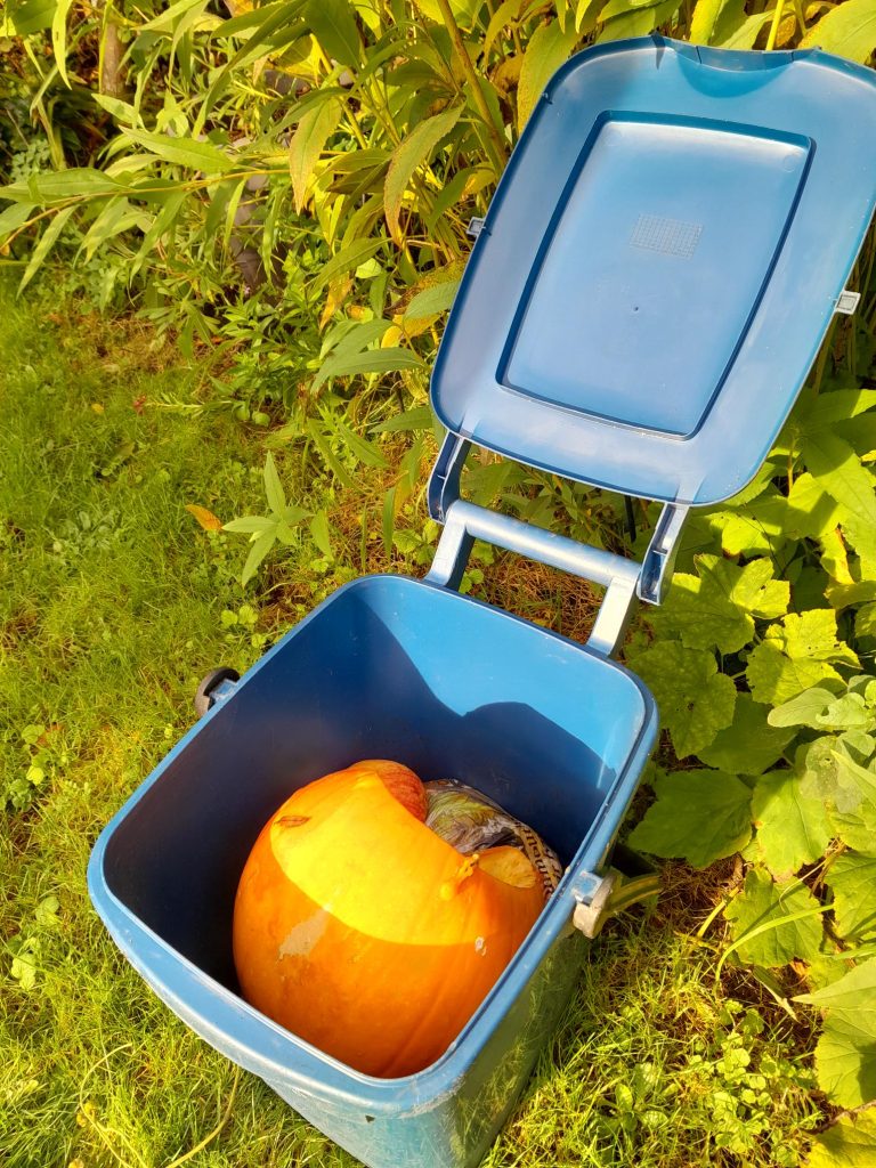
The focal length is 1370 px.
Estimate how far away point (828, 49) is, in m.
0.859
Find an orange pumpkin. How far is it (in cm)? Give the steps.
Position in the image: (374, 922)
Opposite edges: (266, 824), (472, 1013)
Span in pixels = sqrt((472 - 266)^2 + (1013 - 824)^2) = 280 px
Physical span ≈ 18.0 cm
Depth = focal length * physical span / span in pixels = 1370 * 18.0 / 280 = 88.1 cm
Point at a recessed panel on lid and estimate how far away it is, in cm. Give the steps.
Position in the image: (653, 270)
Opposite edges: (569, 407), (741, 128)
Span in pixels = sqrt((741 - 569)^2 + (407 - 128)^2) = 328 px
Physical span ≈ 22.2 cm
Depth = focal length * physical span / span in pixels = 1370 * 22.2 / 328 = 92.7 cm
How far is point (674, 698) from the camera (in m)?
1.038
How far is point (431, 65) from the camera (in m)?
0.933
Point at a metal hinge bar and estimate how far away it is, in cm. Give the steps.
Position in the image: (548, 548)
Opposite edges: (429, 503), (663, 592)
Span in pixels = sqrt((663 - 429)^2 + (592 - 503)^2) = 250 px
Physical span ≈ 17.3 cm
Depth = focal length * physical span / span in pixels = 1370 * 17.3 / 250 = 94.8 cm
